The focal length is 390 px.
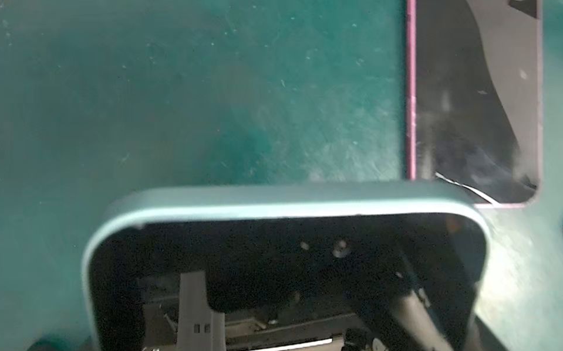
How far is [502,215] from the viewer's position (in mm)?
220

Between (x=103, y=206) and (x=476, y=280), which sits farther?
(x=103, y=206)

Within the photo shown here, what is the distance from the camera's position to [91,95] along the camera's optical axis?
18.8 cm

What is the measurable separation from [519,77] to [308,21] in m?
0.117

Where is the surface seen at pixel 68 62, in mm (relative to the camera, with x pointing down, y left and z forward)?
(-52, 103, 185)

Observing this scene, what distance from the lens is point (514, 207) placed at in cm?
21.6

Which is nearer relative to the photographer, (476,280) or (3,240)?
(476,280)

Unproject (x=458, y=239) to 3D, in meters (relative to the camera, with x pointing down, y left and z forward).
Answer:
(0.010, -0.031, 0.072)

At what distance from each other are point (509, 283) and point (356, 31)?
0.151m

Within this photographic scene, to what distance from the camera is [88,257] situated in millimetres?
65

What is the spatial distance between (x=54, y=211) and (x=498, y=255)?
228 millimetres

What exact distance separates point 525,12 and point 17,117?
0.865 ft

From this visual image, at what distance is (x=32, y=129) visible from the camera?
18.7 centimetres

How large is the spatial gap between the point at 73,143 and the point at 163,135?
4.2 centimetres

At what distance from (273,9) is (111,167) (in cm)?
10.9

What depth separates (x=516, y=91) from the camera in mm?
207

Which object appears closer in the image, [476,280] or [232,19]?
[476,280]

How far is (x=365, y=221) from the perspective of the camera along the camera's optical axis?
68 millimetres

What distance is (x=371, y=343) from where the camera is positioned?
0.280 feet

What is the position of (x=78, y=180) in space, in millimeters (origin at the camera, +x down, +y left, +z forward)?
(1, 98, 193)

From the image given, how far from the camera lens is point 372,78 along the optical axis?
0.203m
